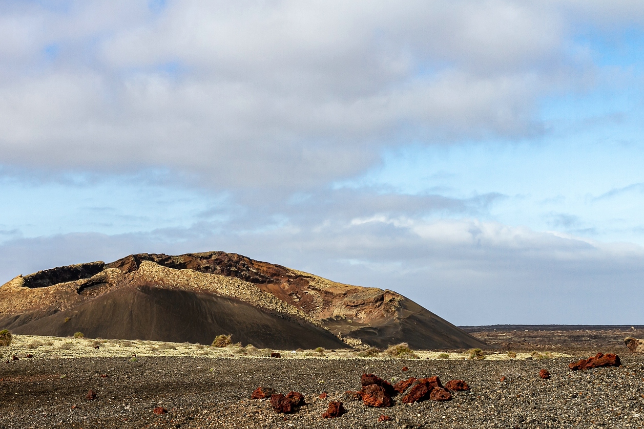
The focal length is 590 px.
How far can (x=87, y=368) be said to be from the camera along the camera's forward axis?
2693 centimetres

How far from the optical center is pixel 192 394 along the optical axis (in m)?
20.7

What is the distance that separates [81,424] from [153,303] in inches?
2038

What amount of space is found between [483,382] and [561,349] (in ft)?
138

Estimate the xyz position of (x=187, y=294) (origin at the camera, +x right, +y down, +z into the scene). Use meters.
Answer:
(-16.35, 9.74, 70.91)

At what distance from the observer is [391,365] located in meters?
26.1

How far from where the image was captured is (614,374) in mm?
15352

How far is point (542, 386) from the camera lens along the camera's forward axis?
1533 cm

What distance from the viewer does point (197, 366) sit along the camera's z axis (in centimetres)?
2769

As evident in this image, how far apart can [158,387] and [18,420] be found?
18.7ft

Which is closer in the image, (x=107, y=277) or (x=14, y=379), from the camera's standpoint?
(x=14, y=379)

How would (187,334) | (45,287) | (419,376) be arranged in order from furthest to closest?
(45,287)
(187,334)
(419,376)

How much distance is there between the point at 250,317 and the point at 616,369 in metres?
56.2

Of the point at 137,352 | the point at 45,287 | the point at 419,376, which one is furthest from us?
the point at 45,287

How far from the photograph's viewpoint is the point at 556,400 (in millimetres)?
14094

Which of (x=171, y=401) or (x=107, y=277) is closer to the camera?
(x=171, y=401)

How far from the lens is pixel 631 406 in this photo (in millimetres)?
12878

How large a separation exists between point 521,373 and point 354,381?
5715 millimetres

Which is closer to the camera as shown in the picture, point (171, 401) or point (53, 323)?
point (171, 401)

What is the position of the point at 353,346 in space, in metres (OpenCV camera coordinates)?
(3.86, 16.19, 71.99)

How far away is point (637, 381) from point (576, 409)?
2.28 m

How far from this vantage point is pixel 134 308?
215 feet

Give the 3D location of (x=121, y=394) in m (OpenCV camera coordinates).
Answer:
(-7.30, 6.58, 21.07)
